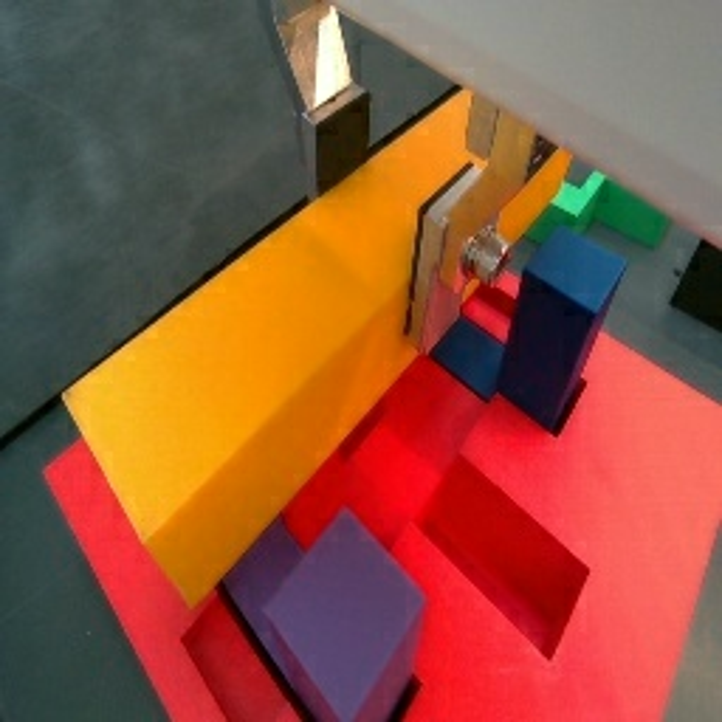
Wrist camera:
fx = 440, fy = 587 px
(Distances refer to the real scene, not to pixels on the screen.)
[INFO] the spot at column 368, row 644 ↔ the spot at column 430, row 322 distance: 6.6 cm
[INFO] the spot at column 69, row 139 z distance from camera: 29.8 cm
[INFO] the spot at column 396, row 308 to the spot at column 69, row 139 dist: 28.8 cm
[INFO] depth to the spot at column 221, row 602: 17.6 cm
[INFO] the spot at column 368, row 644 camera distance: 10.7 cm
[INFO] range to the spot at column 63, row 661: 20.9 cm
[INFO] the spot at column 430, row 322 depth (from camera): 12.6 cm
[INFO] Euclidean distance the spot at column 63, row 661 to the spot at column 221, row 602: 9.8 cm
